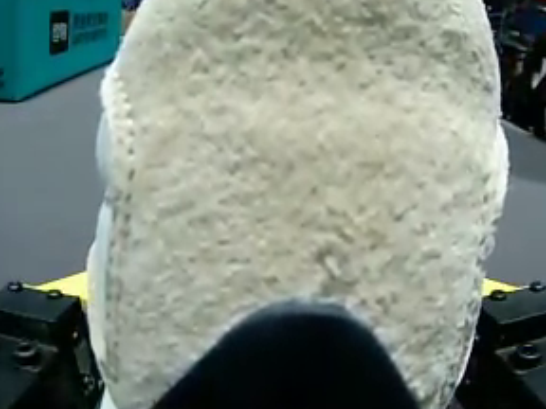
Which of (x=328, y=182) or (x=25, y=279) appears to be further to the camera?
(x=25, y=279)

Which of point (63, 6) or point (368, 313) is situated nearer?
point (368, 313)

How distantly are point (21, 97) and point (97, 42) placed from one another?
9.39 inches

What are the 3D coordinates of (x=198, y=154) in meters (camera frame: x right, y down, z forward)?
(-0.010, -0.006, 0.052)

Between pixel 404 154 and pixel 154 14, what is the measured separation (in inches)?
1.62

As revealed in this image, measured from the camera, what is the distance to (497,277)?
0.550 feet

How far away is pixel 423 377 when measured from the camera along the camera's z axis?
0.056 metres

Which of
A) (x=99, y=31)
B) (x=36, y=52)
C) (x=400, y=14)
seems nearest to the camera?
(x=400, y=14)

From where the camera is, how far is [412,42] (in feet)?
0.171

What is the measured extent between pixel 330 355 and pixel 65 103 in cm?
42.7

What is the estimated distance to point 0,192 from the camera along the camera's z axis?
0.202 meters

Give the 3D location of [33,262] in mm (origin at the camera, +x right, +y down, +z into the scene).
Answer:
(-105, 30, 155)

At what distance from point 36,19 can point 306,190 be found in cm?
46.5

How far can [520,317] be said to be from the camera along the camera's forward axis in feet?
0.219

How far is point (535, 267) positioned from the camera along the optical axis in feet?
0.576

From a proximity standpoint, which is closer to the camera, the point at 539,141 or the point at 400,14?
the point at 400,14

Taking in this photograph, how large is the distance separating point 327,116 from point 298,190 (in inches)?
0.42

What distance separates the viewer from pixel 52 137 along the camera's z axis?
291 millimetres

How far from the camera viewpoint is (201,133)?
5.2 cm

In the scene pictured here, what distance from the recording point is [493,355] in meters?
0.066

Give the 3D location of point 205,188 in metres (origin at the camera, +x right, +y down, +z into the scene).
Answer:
(-0.009, -0.002, 0.052)

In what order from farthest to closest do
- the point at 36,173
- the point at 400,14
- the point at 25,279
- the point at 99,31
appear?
1. the point at 99,31
2. the point at 36,173
3. the point at 25,279
4. the point at 400,14
